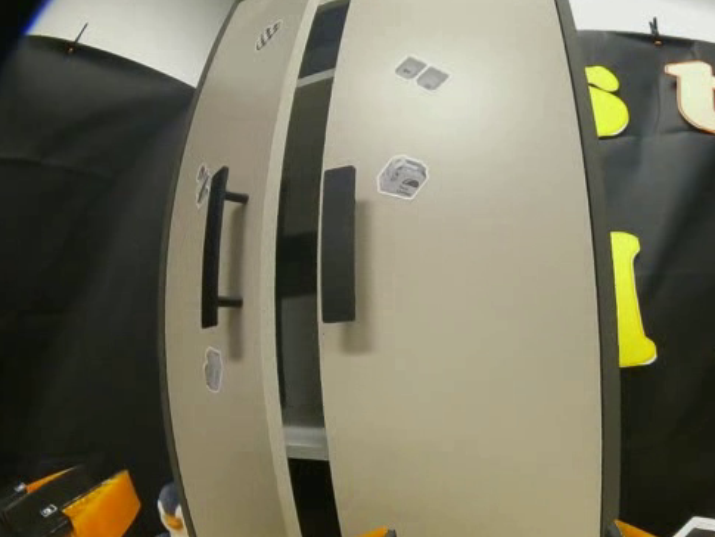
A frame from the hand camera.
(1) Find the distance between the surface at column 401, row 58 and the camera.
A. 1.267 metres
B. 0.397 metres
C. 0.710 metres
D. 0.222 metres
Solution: B.
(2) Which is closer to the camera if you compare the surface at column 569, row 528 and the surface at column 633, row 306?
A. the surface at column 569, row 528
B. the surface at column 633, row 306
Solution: A.
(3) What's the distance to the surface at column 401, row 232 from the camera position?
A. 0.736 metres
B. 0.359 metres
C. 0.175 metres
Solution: B.
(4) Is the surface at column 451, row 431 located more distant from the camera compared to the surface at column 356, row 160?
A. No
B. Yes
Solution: A.
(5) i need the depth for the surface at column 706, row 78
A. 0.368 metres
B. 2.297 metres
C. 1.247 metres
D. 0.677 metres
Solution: D.
